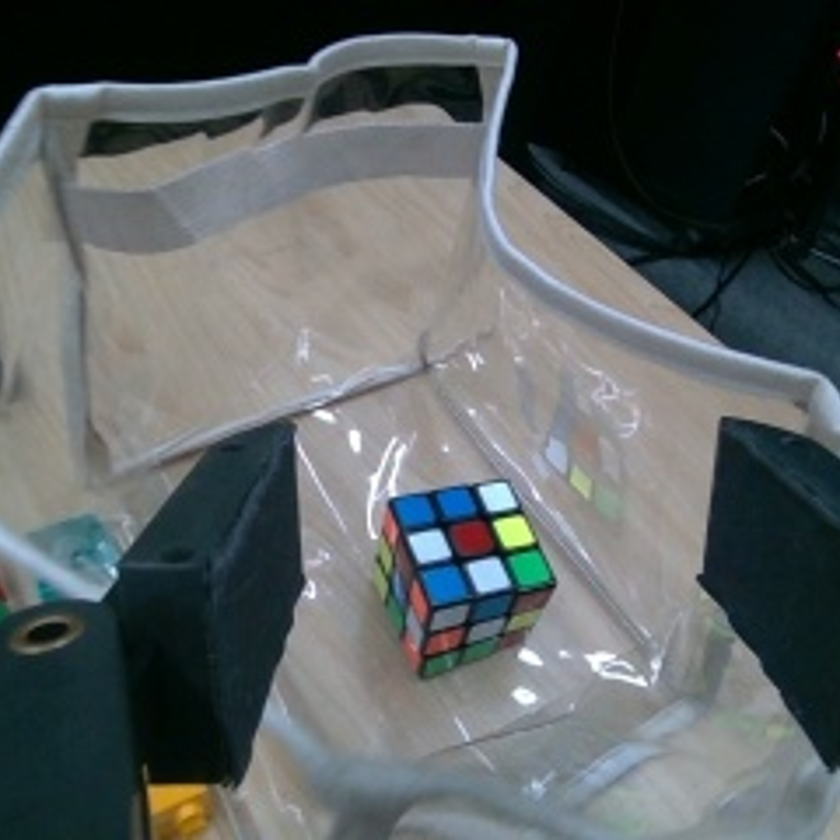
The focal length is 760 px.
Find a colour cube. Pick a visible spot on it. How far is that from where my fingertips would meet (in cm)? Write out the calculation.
Where the fingertips would meet: at (503, 464), depth ≈ 11.2 cm
Colour cube: at (463, 575), depth ≈ 30.2 cm
Ahead = object depth - fingertip depth = 30.2 - 11.2 = 19.0 cm
Right of the fingertips ≈ -0.1 cm
Down from the fingertips ≈ 5.5 cm
Distance = √(ahead² + right² + down²) = √(19.0² + (-0.1)² + 5.5²) = 19.8 cm
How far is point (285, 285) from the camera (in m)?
0.492
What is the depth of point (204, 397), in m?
0.419
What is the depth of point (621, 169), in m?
1.722
